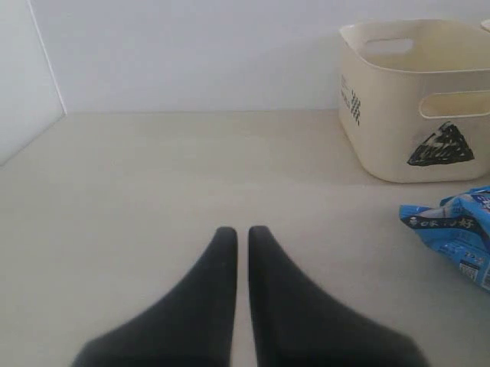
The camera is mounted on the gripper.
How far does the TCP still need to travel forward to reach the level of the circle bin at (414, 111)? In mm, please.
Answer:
283 mm
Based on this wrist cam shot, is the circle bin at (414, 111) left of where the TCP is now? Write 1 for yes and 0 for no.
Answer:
0
